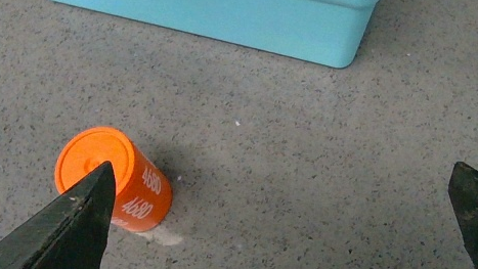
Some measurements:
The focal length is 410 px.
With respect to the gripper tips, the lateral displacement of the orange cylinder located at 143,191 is 2.5 inches left.
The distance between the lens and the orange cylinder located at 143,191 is 9.2 inches.
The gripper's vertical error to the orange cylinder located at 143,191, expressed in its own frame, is 4.0 inches down.
